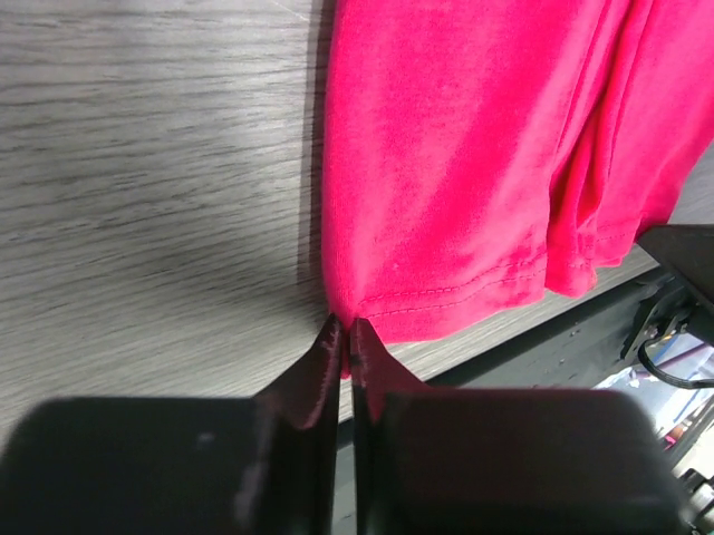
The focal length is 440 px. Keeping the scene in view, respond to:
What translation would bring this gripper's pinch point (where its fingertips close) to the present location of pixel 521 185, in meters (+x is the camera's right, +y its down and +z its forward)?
(0.063, -0.049, 0.010)

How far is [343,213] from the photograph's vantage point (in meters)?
0.13

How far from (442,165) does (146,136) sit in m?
0.09

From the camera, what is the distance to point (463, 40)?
0.12m

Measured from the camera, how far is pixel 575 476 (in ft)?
0.10

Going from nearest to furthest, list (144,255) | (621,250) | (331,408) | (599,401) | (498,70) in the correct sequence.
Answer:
1. (599,401)
2. (331,408)
3. (144,255)
4. (498,70)
5. (621,250)

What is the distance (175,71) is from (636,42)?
0.15 meters

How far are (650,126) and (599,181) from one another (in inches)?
1.88

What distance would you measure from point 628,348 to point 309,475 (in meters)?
0.39

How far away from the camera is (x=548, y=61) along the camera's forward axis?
13.6cm

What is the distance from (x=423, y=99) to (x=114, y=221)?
0.283 ft

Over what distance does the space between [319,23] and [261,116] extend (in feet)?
0.08

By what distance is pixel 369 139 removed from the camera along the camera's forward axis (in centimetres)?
12.1

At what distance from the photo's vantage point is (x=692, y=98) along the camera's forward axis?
197mm

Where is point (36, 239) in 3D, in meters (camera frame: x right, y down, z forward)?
(-0.067, -0.006, 0.090)

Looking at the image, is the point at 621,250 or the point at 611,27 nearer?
the point at 611,27

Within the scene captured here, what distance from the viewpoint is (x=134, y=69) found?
3.32 inches

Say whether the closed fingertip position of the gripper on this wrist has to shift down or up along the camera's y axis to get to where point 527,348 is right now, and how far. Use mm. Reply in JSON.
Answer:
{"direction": "down", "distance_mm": 29}

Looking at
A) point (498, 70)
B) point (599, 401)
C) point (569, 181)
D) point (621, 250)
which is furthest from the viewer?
point (621, 250)

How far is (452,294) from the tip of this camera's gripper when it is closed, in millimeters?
43

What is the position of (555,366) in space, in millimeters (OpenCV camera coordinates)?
(137, 67, 303)

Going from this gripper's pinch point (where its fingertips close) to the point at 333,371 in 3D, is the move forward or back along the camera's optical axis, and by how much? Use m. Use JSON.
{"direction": "back", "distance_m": 0.054}

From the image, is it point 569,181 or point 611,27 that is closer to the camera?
point 611,27

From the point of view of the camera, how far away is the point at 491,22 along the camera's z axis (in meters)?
0.12

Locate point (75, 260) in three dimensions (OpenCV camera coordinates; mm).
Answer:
(-63, -2, 97)

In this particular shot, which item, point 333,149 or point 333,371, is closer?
point 333,371

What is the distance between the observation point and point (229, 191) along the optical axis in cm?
10.8
